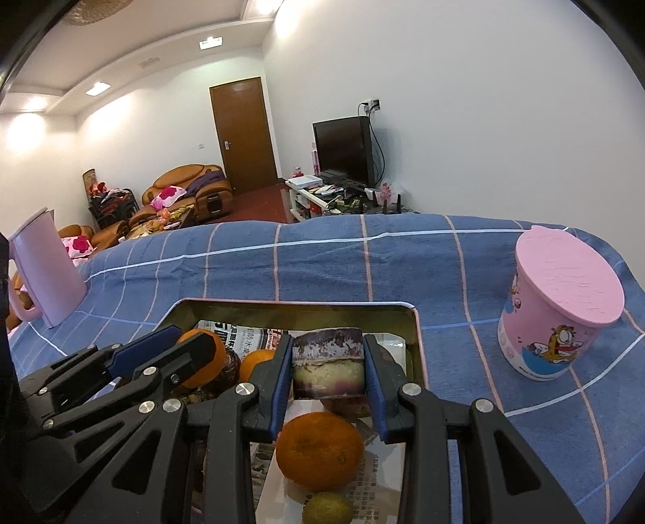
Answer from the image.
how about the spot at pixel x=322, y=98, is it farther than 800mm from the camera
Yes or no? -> Yes
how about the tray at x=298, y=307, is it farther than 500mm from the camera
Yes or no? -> No
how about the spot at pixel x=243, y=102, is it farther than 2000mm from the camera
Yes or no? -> Yes
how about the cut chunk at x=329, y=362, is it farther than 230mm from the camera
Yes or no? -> No
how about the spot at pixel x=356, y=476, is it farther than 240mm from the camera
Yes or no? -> No
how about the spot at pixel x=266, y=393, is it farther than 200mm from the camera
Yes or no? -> No
